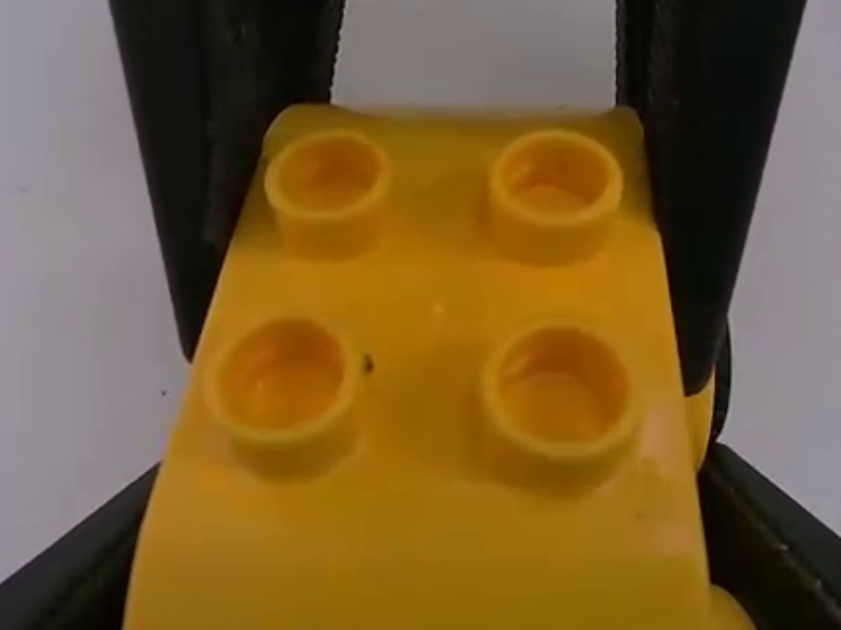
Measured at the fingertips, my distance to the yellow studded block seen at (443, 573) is 42 millimeters.
